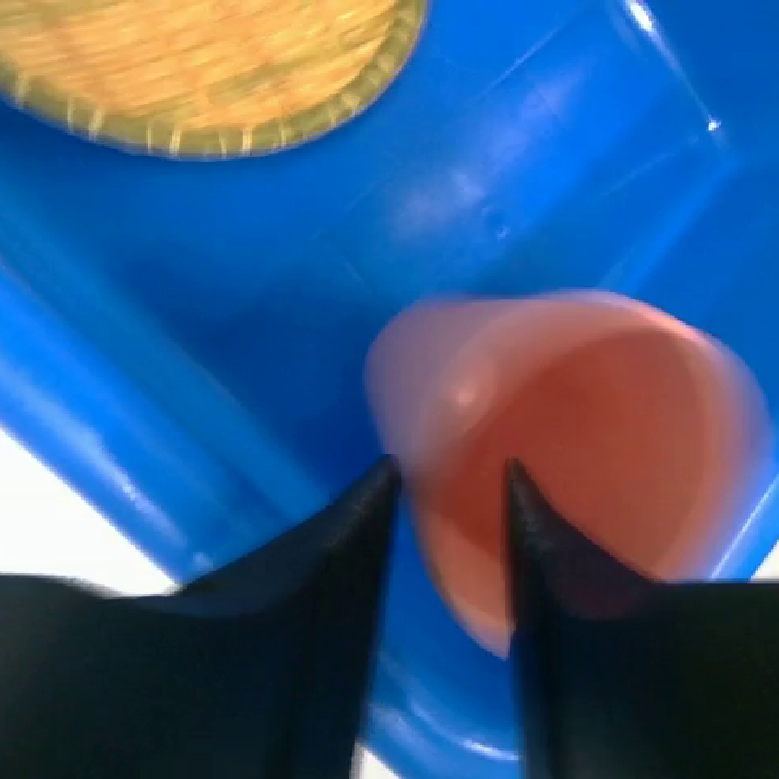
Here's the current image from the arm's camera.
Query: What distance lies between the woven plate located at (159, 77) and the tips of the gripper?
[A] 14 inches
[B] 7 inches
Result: B
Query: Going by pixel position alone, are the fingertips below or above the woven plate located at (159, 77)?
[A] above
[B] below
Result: B
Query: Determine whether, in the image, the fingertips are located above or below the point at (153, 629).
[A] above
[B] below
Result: A
